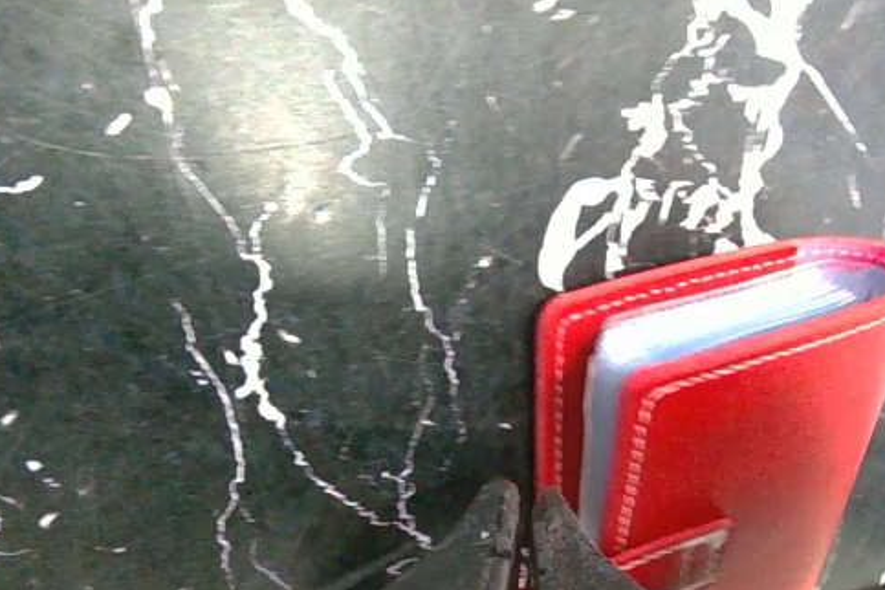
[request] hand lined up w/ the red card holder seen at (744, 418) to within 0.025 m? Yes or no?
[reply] no
